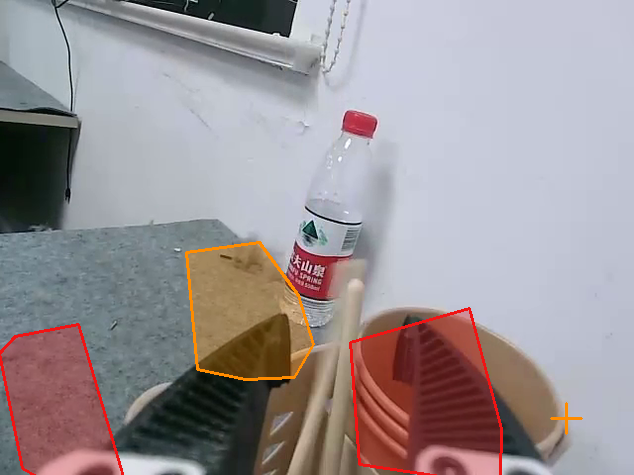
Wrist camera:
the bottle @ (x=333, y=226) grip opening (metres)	0.058
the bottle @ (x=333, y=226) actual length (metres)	0.214
